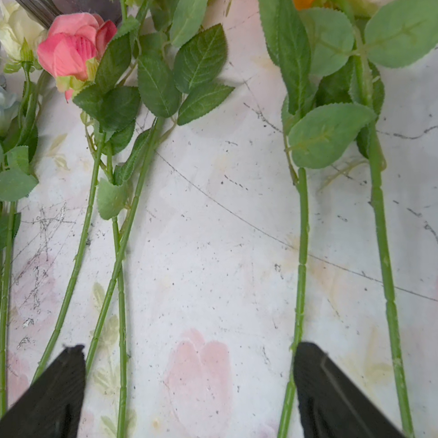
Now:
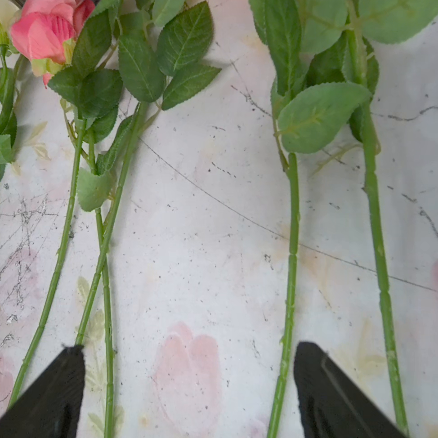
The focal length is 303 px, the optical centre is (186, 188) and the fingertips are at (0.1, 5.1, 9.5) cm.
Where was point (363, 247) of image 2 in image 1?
[370, 258]
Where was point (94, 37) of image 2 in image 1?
[116, 56]
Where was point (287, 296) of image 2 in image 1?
[296, 304]
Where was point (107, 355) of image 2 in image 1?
[120, 360]
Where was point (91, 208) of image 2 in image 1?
[109, 216]
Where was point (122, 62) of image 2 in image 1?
[141, 80]
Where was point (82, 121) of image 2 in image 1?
[102, 134]
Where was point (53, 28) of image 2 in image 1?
[77, 48]
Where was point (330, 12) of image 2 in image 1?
[338, 38]
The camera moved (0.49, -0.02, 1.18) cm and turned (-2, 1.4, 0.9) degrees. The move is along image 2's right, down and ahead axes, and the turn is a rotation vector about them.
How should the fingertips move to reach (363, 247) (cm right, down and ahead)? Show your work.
Same point in image 1: (370, 258)
Lens distortion: small
With the camera's turn undone = (370, 258) rotated by (2, -1.4, -0.9) degrees = (360, 243)
Parallax in y = 243 - 247 = -4 px, too small to triangulate
Depth by eye ≈ 17.3 cm
Right of the camera ≈ 10.2 cm
Down from the camera ≈ 3.1 cm
Offset = (right, down, depth) - fingertips = (10.2, 3.1, 17.3) - (0.1, 5.1, 9.5) = (10.1, -2.0, 7.8) cm
If I closed now, would that point be between the fingertips? no
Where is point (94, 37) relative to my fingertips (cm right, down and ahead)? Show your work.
Same point in image 1: (116, 56)
Lens distortion: small
With the camera's turn undone = (116, 56) rotated by (2, -1.4, -0.9) degrees = (105, 44)
Parallax in x = 105 - 94 = 11 px
Pixels from centre = 105 - 186 = -81 px
Depth = (focal length * move right - pixels from centre * move ahead) / parallax = (303 * 0.49 - (-81) * 1.18) / 11 = (148.47 - (-95.58)) / 11 = 244.05 / 11 = 22.2 cm
Right of the camera ≈ -6.8 cm
Down from the camera ≈ -10.4 cm
Offset = (right, down, depth) - fingertips = (-6.8, -10.4, 22.2) - (0.1, 5.1, 9.5) = (-6.9, -15.5, 12.7) cm
If I closed now, would that point be between the fingertips? no
